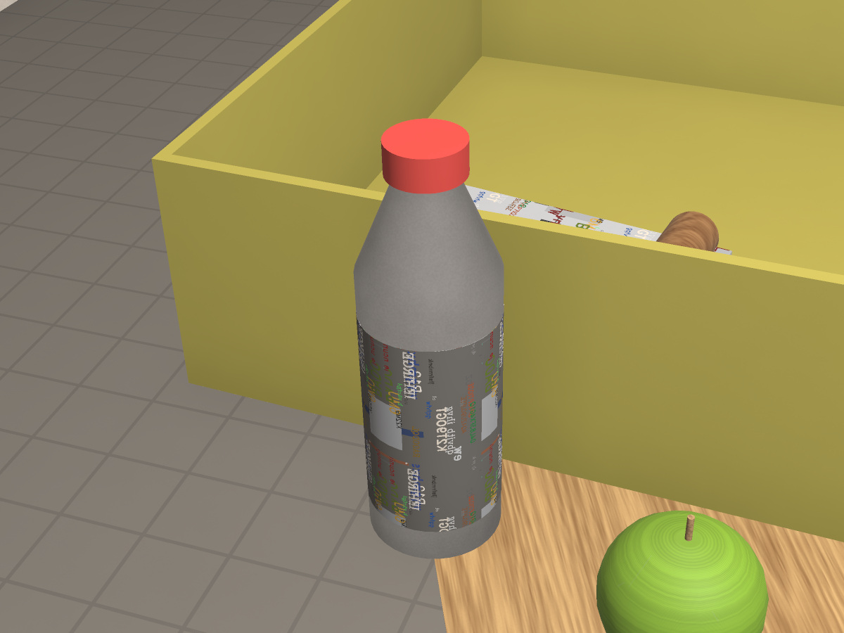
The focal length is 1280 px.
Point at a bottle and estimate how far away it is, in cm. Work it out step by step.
Location: (430, 349)
Edges: (358, 339), (503, 339)
Size in the image = 503 - 358 = 145 px
Physical size: about 5.3 cm
Depth = focal length * physical size / size in the image = 1280 * 5.3 / 145 = 46.8 cm
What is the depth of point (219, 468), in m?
0.56
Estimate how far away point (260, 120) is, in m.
0.61
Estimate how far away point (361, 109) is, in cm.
72.3
